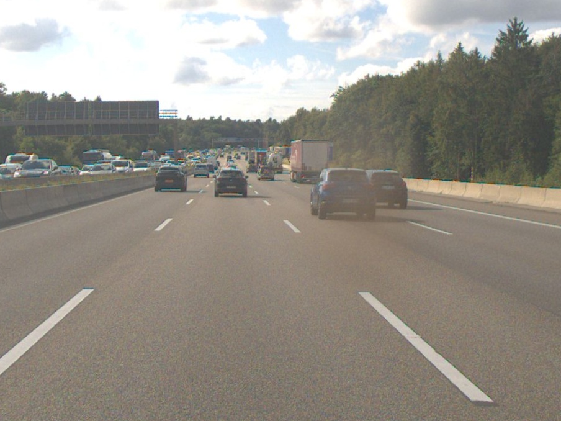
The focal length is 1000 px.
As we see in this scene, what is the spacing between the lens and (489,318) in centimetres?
1074

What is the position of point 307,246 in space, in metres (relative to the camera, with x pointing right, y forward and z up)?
(0.54, 20.18, -0.68)

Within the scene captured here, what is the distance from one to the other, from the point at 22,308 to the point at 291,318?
2.96 metres

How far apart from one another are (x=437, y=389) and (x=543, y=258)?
11.5 m

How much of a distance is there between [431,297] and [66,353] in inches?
216

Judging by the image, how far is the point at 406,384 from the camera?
7300 mm

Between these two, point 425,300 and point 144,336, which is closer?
point 144,336

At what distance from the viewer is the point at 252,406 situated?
21.6 ft

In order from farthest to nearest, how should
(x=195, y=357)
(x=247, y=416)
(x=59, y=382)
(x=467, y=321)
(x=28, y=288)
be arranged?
(x=28, y=288), (x=467, y=321), (x=195, y=357), (x=59, y=382), (x=247, y=416)

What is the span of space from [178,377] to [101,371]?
616 millimetres

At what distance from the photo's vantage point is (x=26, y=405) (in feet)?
21.3

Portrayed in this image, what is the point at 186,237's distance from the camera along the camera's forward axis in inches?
886

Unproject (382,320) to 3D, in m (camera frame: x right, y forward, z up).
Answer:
(1.05, 10.44, -1.07)

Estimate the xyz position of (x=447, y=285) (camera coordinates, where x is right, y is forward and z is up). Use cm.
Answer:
(223, 1359, -96)

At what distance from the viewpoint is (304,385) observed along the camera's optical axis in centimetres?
725

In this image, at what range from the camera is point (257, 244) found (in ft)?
67.8

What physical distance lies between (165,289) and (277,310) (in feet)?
7.70

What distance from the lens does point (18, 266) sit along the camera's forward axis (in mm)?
15437

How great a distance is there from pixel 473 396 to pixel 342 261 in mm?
9997

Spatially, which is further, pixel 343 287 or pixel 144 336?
pixel 343 287

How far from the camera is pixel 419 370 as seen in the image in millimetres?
7810

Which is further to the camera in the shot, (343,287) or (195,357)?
(343,287)

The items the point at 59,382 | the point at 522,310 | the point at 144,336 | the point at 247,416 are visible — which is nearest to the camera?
the point at 247,416
